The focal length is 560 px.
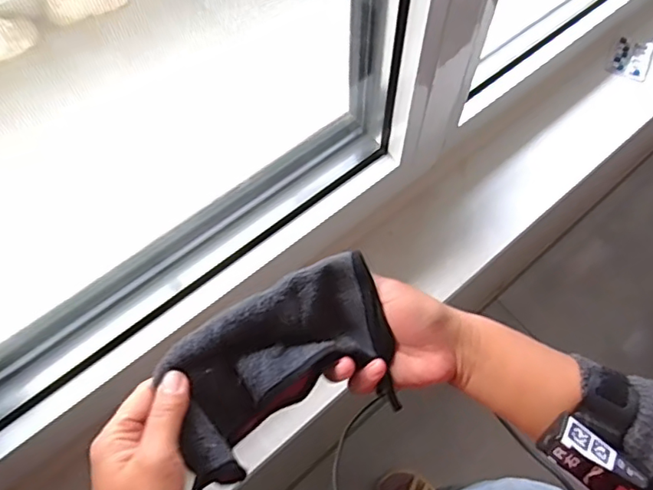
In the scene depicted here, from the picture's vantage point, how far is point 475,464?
4.391 feet

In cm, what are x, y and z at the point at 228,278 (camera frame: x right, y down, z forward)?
(-10.2, 3.6, 61.8)

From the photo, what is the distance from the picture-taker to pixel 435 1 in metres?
0.399

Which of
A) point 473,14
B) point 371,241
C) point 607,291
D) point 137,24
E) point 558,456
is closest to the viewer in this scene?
point 558,456

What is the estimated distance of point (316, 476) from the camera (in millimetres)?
1368

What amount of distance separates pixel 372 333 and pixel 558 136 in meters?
0.520

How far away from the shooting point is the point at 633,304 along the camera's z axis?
178.9 cm

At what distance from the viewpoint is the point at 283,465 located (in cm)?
135.2

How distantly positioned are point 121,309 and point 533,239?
1278mm

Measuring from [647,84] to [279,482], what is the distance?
3.720ft

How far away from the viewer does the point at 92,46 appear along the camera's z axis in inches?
83.58

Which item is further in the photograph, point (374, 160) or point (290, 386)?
point (374, 160)

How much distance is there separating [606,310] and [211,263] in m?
1.634

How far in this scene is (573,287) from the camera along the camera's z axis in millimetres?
1898

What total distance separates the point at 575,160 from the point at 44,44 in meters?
1.932

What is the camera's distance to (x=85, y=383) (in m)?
0.551

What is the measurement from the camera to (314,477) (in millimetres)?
1367

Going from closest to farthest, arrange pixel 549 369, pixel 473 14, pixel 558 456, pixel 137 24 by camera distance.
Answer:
1. pixel 558 456
2. pixel 549 369
3. pixel 473 14
4. pixel 137 24

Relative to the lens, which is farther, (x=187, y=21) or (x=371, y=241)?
(x=187, y=21)

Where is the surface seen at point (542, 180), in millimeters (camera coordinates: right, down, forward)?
(306, -91, 757)

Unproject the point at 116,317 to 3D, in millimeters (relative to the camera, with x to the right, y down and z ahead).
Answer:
(-206, 71, 583)

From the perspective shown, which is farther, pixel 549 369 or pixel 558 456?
pixel 549 369

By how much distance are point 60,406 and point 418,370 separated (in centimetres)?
32.9
